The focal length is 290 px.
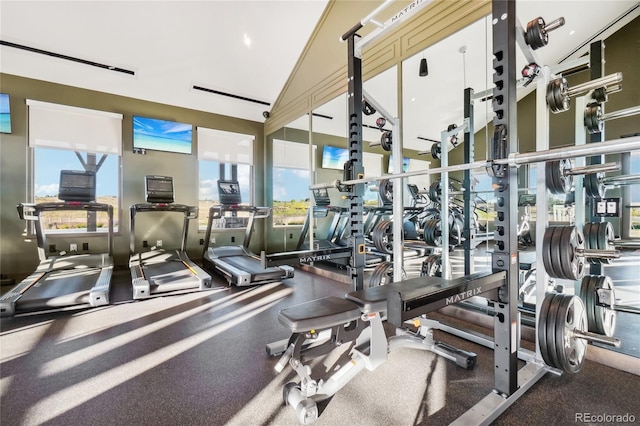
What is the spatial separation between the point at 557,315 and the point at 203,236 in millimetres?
6072

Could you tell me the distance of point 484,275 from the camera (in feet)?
5.02

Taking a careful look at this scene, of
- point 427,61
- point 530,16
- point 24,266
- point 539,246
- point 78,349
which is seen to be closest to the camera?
point 539,246

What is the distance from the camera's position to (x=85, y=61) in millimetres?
4707

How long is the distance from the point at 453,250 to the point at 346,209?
7.51 ft

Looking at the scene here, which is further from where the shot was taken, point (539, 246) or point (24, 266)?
point (24, 266)

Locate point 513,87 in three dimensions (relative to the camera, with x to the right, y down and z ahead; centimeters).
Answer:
(100, -65, 151)

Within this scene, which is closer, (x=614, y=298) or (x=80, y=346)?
(x=614, y=298)

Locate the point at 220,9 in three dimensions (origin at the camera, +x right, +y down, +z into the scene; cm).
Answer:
(-153, -314, 448)

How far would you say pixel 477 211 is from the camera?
3.02m

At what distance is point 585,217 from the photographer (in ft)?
8.48

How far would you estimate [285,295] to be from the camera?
381cm

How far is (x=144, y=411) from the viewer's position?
162 centimetres

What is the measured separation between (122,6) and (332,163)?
392 centimetres

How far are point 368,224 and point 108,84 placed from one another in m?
5.37

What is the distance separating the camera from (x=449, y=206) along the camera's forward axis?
136 inches

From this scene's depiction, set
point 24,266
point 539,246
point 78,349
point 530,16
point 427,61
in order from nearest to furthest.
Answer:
1. point 539,246
2. point 78,349
3. point 530,16
4. point 427,61
5. point 24,266

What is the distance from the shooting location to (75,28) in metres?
4.28

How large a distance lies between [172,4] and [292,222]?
13.5 ft

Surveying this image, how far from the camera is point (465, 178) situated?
2936mm

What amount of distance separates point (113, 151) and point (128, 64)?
1.57 m

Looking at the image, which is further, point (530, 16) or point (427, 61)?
point (427, 61)

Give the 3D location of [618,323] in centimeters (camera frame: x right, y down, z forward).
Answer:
(258, 95, 251)
